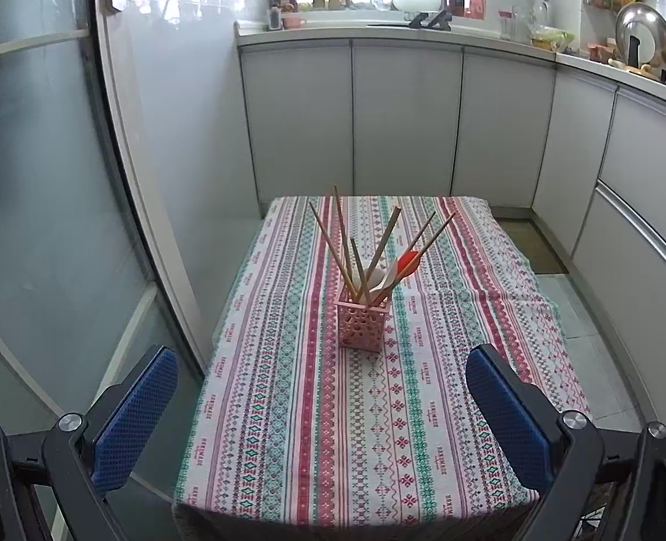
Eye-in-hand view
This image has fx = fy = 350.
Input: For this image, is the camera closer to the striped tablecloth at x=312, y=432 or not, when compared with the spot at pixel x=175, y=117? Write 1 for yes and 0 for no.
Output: 1
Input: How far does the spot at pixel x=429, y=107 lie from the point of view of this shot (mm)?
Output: 1132mm
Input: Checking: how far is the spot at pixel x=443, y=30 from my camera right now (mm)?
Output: 1190mm
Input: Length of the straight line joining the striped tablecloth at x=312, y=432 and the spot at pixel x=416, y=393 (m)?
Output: 0.158m
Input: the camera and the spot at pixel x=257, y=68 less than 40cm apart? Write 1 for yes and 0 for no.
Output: 0
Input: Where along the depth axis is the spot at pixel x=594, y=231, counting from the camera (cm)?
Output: 90.2cm
